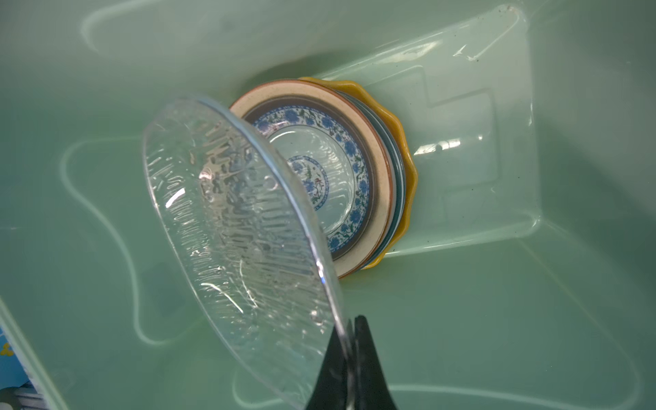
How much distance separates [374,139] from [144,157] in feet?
0.520

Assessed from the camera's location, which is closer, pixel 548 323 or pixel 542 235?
pixel 548 323

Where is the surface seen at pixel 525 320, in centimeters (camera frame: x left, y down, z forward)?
(-12.3, 7.9, 15.9)

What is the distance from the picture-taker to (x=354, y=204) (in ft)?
0.674

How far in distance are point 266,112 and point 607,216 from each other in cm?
26.5

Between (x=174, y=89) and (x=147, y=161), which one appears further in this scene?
(x=174, y=89)

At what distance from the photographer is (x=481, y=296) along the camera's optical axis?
0.622 feet

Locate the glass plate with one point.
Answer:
(219, 213)

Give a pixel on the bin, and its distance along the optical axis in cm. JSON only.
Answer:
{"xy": [106, 53], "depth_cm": 13.0}

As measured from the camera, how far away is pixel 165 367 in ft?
0.544

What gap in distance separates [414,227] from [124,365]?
25.5 centimetres

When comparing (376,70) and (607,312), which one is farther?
(376,70)

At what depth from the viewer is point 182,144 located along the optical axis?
137 millimetres

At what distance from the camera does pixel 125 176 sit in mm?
164

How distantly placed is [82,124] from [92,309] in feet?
0.351

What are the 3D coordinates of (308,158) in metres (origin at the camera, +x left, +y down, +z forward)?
(0.035, -0.035, 0.212)

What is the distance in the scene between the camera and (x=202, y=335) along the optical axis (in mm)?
191

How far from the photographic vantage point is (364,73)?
0.749ft

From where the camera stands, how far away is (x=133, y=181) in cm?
16.8
